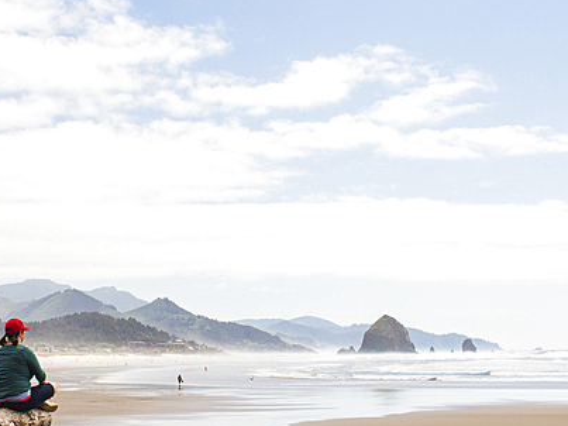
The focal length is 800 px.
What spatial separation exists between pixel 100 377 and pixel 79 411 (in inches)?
1069

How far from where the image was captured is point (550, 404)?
28076mm

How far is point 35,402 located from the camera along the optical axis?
901 centimetres

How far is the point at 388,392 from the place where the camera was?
35543 mm

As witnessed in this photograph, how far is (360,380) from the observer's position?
48628mm

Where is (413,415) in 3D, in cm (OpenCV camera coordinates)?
(388, 608, 2378)

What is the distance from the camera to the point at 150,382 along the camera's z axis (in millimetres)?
45223

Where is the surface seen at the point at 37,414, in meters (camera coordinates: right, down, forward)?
(-2.87, 2.35, 9.24)

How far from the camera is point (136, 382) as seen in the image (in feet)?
147

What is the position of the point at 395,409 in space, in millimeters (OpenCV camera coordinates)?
(3641, 6461, 25984)

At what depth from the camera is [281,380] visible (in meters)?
49.7

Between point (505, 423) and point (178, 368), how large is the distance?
182ft

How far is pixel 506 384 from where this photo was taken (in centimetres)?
4265

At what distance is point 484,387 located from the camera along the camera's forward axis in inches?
1578
